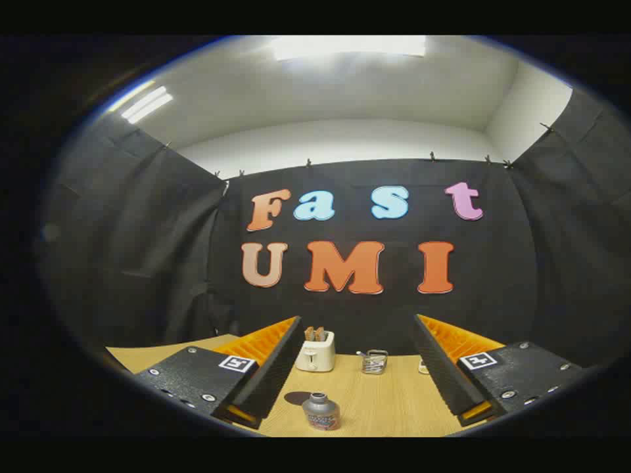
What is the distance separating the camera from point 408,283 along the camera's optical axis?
0.880 m

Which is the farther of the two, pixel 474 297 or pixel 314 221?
pixel 314 221

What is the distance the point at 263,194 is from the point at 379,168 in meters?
0.691

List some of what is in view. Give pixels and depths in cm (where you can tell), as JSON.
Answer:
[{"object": "dark flat disc", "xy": [298, 397], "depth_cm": 49.2}, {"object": "toaster", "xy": [315, 355], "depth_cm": 69.4}, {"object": "small glass vessel", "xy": [374, 361]}, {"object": "bottle", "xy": [321, 412]}]

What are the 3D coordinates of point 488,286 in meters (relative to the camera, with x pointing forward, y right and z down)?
(0.752, 0.806, 0.272)

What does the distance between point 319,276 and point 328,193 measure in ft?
1.649

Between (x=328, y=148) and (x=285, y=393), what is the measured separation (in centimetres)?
185.4

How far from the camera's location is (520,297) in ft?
2.183

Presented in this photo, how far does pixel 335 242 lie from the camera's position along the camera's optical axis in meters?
1.034

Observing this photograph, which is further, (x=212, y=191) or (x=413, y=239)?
(x=212, y=191)

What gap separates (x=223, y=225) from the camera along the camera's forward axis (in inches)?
49.22

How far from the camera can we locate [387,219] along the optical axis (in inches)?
39.13

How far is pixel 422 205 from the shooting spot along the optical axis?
0.963m

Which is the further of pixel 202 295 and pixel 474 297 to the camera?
pixel 202 295

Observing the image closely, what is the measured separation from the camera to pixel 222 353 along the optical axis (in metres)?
0.084

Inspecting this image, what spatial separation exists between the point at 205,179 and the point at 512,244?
186.9 centimetres

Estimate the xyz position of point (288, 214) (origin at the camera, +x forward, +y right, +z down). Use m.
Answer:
(1.158, -0.147, -0.136)

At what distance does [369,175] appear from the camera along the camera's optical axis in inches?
42.97
